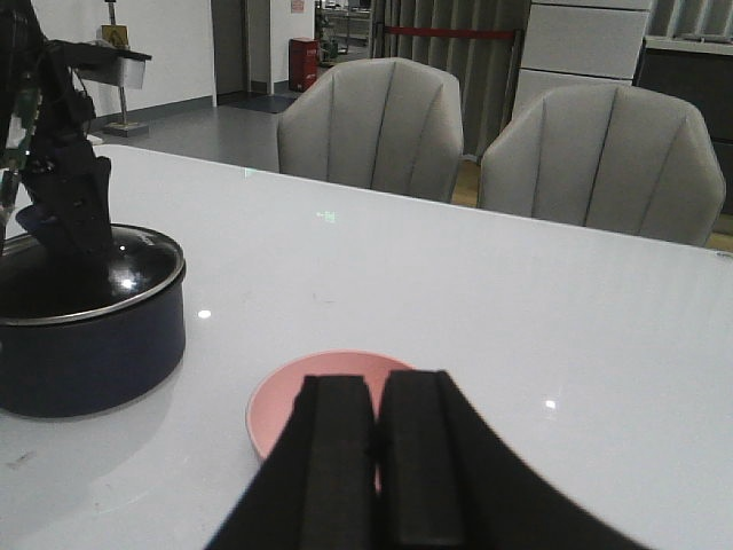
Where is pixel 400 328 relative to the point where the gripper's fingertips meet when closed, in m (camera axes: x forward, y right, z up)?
(0.460, 0.035, -0.036)

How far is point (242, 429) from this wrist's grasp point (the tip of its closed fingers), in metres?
0.341

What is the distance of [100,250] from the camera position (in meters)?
0.454

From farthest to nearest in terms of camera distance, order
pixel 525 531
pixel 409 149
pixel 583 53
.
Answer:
pixel 583 53, pixel 409 149, pixel 525 531

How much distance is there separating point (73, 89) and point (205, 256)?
1.176 feet

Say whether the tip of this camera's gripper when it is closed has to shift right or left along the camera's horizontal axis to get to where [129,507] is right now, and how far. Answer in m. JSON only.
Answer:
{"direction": "left", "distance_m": 0.151}

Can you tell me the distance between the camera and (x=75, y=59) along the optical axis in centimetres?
36.4

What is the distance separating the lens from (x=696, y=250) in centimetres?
81.8

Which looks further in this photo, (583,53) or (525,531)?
(583,53)

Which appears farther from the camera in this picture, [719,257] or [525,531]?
[719,257]

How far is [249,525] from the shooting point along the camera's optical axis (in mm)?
71

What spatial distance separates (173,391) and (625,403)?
381 mm

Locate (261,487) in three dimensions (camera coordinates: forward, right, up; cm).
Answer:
(7.9, -1.4, -3.1)

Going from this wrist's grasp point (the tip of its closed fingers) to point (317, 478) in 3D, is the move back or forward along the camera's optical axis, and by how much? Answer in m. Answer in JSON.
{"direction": "back", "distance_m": 0.036}

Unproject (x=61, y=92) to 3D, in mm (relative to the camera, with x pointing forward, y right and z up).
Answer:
(353, -187, 105)

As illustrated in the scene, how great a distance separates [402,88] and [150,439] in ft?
3.677

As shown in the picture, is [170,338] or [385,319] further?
[385,319]

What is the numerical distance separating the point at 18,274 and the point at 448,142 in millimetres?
967

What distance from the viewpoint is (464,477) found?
79mm

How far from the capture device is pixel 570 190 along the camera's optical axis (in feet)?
4.004

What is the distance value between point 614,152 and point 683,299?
593 mm

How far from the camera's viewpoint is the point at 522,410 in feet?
1.544

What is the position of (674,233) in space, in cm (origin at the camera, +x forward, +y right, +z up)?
(108.8, 59.4, 5.5)

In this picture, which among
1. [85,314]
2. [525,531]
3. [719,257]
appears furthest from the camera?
[719,257]

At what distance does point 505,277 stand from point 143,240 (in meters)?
0.421

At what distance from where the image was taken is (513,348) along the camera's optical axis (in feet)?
1.818

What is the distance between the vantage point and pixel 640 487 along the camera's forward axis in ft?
1.322
